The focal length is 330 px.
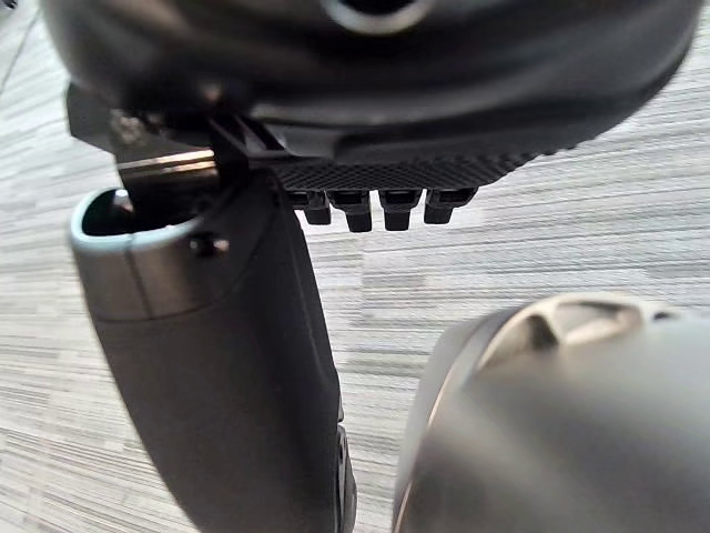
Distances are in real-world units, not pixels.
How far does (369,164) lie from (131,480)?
38.62 inches

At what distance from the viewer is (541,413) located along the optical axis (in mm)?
160

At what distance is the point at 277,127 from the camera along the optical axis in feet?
0.17

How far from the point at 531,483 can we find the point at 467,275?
0.50 metres

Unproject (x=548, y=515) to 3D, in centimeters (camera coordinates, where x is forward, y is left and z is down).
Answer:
(11.8, -6.6, 8.6)

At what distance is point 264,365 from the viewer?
0.178 feet

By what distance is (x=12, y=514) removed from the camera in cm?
83.6

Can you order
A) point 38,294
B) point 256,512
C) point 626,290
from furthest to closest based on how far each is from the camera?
point 38,294 → point 626,290 → point 256,512

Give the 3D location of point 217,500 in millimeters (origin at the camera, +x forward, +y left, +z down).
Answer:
(60, 26, 41)

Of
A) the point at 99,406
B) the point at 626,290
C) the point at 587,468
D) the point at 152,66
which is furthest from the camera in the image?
the point at 99,406

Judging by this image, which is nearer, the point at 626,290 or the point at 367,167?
the point at 367,167

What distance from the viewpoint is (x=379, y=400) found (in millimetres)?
596

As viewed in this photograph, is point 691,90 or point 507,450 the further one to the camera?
point 691,90

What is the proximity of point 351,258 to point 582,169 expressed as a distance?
448 mm

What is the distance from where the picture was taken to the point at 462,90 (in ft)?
0.16

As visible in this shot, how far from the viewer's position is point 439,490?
0.450 feet

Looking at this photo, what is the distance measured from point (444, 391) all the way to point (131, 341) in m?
0.16

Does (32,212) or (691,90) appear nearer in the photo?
(691,90)

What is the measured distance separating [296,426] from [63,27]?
0.224 ft

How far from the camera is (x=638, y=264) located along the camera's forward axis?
0.51 meters

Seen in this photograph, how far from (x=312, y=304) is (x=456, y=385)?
0.13 m

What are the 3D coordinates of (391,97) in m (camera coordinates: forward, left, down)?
(0.048, -0.004, -0.025)

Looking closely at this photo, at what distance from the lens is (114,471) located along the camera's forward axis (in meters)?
0.77
